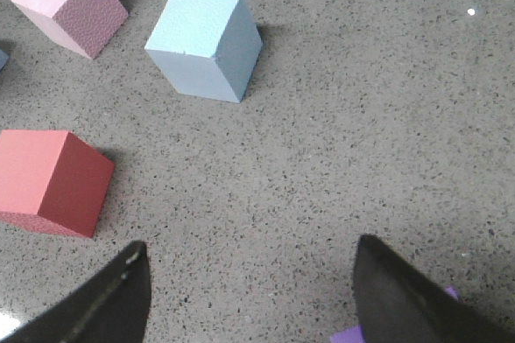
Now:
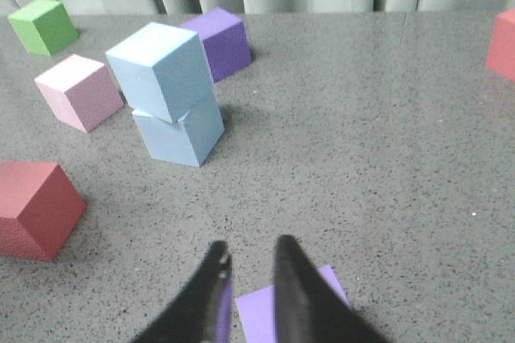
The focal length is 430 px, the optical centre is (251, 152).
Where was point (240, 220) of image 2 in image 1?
[302, 177]
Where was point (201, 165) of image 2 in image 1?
[242, 100]
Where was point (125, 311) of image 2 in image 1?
[186, 301]
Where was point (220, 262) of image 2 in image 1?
on the gripper
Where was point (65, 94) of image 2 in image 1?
[53, 19]
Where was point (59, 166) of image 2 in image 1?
[70, 133]
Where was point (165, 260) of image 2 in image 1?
[221, 234]
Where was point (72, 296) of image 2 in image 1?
hidden
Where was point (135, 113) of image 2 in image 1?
[149, 47]
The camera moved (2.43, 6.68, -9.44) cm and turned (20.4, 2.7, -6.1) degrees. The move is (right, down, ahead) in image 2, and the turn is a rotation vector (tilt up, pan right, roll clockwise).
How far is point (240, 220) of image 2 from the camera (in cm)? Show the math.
Same point in image 1: (302, 177)
Lens distortion: small
Without the rotation = (302, 177) rotated by (-20.4, -2.7, 6.1) degrees = (273, 345)
Disparity in y = 345 - 220 = 125 px
Pixels from centre = 345 - 152 = 193 px
Depth = (focal length * move down - pixels from centre * move ahead) / disparity = (430 * 6.68 - 193 * (-9.44)) / 125 = (2872.4 - (-1821.92)) / 125 = 4694.32 / 125 = 37.6 cm
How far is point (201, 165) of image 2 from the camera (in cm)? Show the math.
Same point in image 1: (242, 100)
Lens distortion: small
Without the rotation = (242, 100) rotated by (-20.4, -2.7, 6.1) degrees = (218, 253)
Disparity in y = 253 - 165 = 88 px
Pixels from centre = 253 - 152 = 101 px
Depth = (focal length * move down - pixels from centre * move ahead) / disparity = (430 * 6.68 - 101 * (-9.44)) / 88 = (2872.4 - (-953.44)) / 88 = 3825.84 / 88 = 43.5 cm
